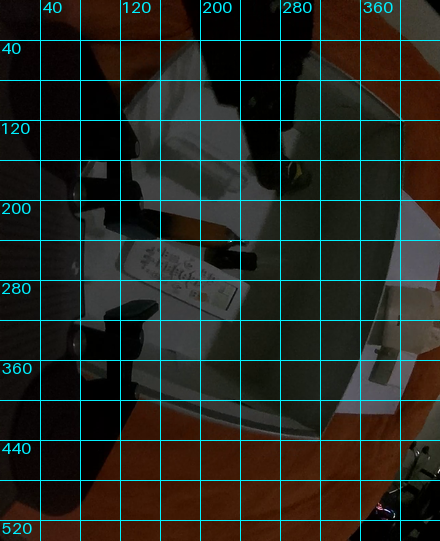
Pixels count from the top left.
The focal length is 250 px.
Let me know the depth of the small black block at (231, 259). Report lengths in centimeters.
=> 28.3 centimetres.
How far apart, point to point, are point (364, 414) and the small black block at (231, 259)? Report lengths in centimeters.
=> 35.7 centimetres.
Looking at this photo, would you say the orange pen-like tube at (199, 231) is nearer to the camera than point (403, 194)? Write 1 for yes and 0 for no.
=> 1
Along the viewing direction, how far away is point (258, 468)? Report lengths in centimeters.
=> 29.0 centimetres.
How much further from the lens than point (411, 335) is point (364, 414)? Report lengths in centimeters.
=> 9.0 centimetres.
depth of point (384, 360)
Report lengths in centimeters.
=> 28.3 centimetres.
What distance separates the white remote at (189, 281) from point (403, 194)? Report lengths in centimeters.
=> 37.8 centimetres.
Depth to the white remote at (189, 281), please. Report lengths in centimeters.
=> 28.2 centimetres.
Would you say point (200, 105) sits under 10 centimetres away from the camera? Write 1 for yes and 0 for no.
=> 0
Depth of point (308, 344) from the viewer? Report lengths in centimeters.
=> 23.4 centimetres.
